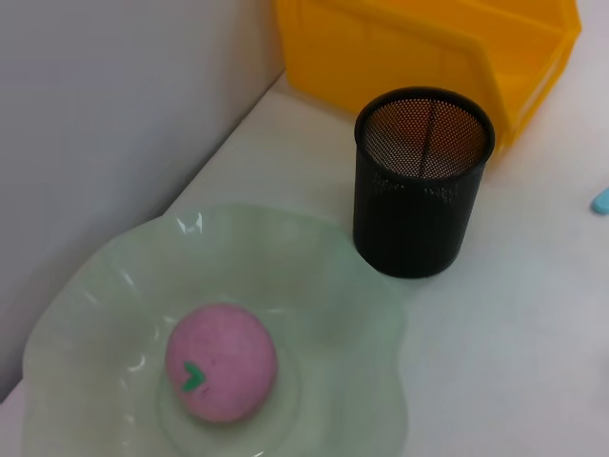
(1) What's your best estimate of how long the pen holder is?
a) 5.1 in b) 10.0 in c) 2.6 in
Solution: a)
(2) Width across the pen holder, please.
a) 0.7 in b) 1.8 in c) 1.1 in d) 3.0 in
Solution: d)
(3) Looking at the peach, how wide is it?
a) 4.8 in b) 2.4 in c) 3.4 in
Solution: b)
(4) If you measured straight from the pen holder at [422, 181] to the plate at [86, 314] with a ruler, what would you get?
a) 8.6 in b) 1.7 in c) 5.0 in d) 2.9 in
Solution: a)
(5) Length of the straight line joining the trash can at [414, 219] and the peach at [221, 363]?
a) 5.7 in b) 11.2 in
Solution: a)
